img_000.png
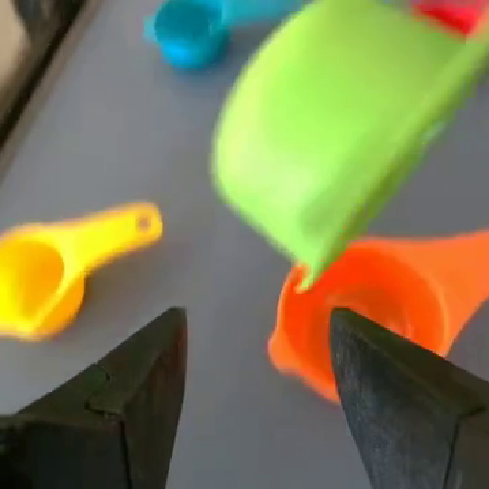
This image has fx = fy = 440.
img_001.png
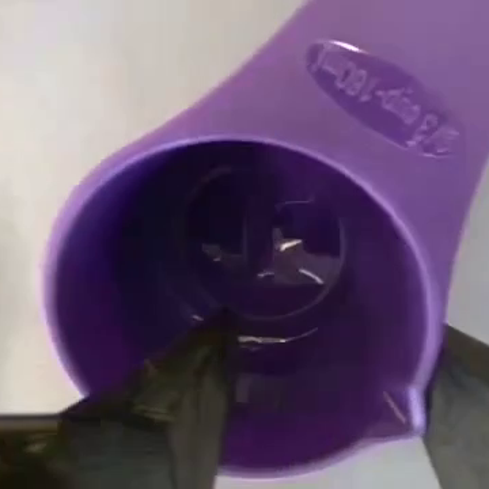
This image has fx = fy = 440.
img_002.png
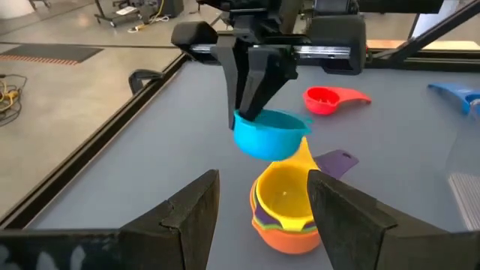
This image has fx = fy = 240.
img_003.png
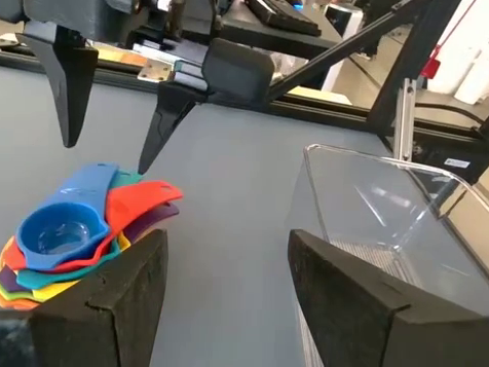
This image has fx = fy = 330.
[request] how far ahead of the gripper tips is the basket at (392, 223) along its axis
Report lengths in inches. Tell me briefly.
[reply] About 9 in.
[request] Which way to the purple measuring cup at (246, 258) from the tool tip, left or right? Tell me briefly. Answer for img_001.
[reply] Going by the photo, left.
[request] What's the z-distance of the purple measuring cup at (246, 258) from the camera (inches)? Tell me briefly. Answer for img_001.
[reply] About 5 in from the camera.
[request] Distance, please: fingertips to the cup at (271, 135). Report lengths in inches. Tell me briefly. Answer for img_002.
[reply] Estimated at 3 in.
